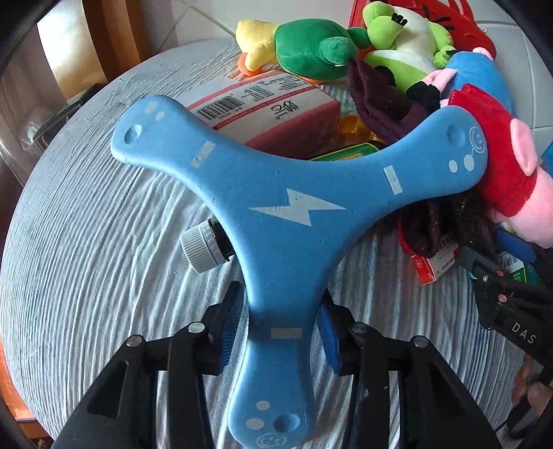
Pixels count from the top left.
depth from camera for the barcode at 221,107
=> 13.0 centimeters
the grey cap at 204,247 further from lens than the grey striped cloth at 104,242
=> No
I need to know: is the blue three-armed foam boomerang at 287,214 over 5 centimeters from the camera?
=> Yes
What distance is the point at 292,235 from the camera at?
=> 9.1 centimeters
Compute the depth of the point at 213,69 in camera coordinates.
=> 26.7 centimeters
distance camera the point at 262,179
=> 9.2 centimeters
is the point at 260,172 closer than 20 centimeters to the camera
=> Yes
Along the viewing direction, how far away is the point at 260,265?
=> 9.0 centimeters
